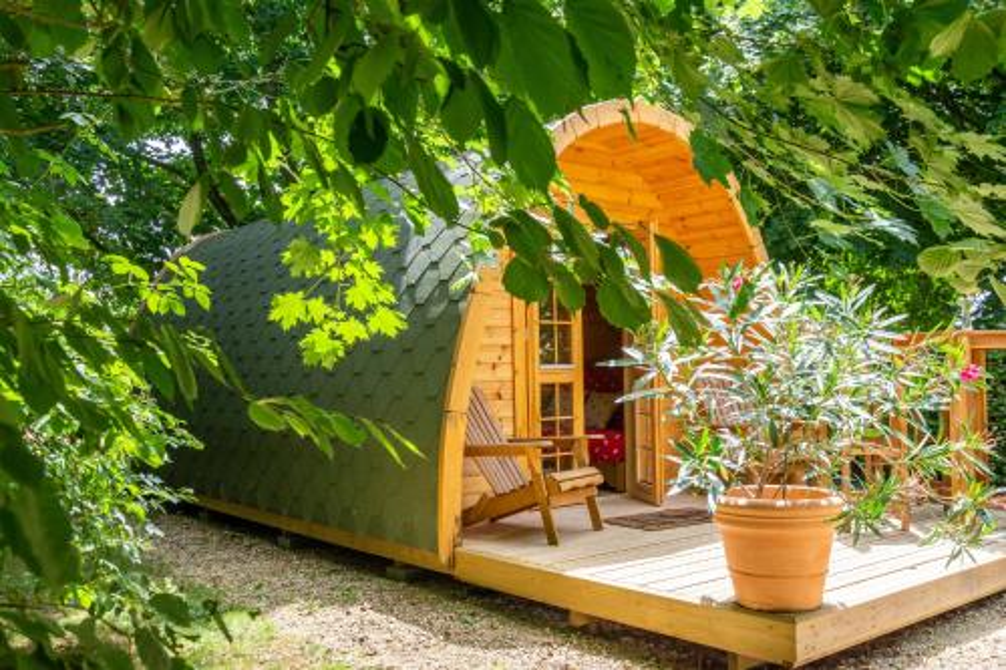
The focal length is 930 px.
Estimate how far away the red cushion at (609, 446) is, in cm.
845.3
